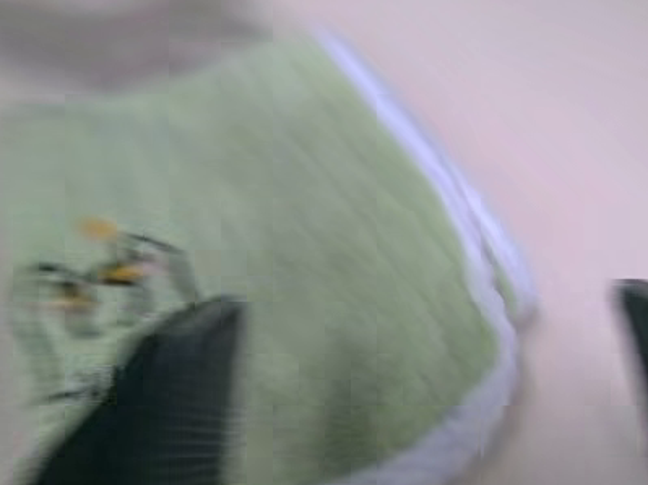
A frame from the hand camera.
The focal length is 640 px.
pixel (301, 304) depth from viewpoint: 17.9 centimeters
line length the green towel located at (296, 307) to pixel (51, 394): 6.5 centimeters
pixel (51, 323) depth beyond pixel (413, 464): 3.1 centimeters
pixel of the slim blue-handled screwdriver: no slim blue-handled screwdriver in view
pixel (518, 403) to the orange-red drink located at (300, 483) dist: not in view
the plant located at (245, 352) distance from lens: not in view
